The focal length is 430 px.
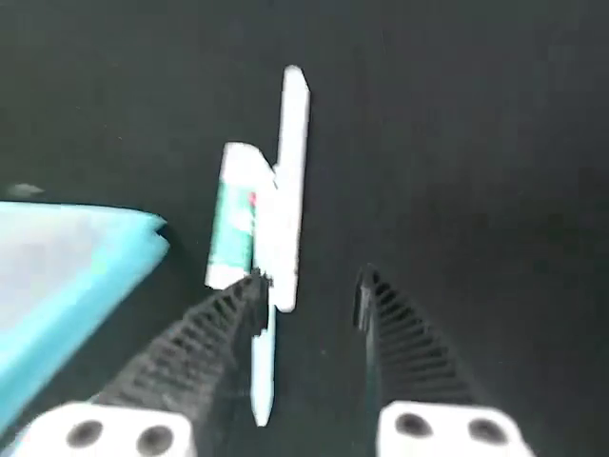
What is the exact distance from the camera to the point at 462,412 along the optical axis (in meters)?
0.078

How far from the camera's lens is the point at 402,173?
0.794 ft

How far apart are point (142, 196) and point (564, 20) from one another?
10.23 inches

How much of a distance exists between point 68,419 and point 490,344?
0.700 feet

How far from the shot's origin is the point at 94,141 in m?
0.256

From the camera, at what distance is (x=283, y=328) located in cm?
24.0

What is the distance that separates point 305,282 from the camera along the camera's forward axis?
24.2cm

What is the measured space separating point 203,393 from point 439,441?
0.045 meters

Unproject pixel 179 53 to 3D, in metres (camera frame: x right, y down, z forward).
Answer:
(-0.071, -0.101, 0.257)

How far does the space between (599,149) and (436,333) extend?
19.8 cm

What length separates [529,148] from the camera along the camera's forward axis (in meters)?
0.238

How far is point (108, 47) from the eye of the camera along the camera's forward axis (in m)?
0.260

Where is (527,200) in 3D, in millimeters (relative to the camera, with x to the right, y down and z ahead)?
(124, -13, 236)

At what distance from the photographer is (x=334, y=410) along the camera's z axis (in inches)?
9.23
